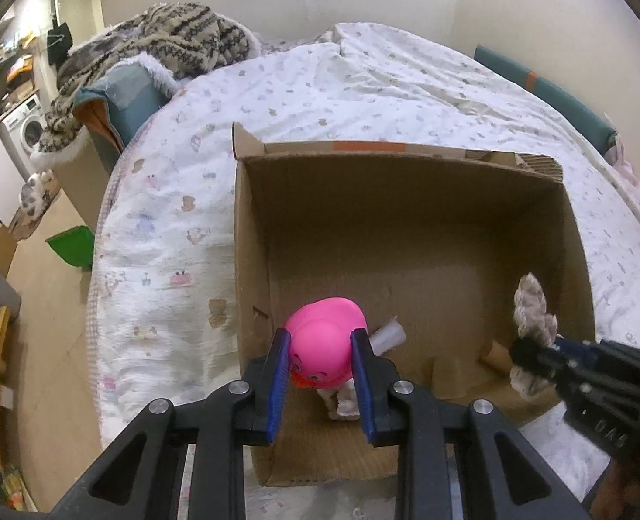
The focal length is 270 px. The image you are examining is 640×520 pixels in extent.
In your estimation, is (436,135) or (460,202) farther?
(436,135)

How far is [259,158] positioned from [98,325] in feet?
0.828

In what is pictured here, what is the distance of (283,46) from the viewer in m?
1.028

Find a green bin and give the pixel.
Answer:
(73, 246)

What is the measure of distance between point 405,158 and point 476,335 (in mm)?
187

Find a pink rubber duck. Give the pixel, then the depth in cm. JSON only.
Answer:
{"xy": [326, 344], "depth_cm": 10.7}

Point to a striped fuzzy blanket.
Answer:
(171, 43)

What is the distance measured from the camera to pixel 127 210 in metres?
0.265

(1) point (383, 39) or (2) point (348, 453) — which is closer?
(2) point (348, 453)

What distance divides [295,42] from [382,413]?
62.62 inches

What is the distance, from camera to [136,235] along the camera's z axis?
26.1 cm

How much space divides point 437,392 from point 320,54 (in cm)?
98.7

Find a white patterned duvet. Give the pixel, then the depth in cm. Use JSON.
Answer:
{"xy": [171, 231], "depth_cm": 28.2}

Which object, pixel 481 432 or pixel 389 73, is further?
pixel 389 73

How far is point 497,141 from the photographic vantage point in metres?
0.522

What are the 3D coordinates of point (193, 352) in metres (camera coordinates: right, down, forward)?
(-0.118, 0.086, 0.222)

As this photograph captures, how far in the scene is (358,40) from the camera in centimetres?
89.9

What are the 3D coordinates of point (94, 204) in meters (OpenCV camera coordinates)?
(-0.666, -0.170, 0.578)

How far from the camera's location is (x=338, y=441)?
0.158 metres

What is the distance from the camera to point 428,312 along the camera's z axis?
9.13 inches

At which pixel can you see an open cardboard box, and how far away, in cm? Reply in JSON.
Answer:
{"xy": [411, 161], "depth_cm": 15.7}

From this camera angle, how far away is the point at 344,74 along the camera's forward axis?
659mm
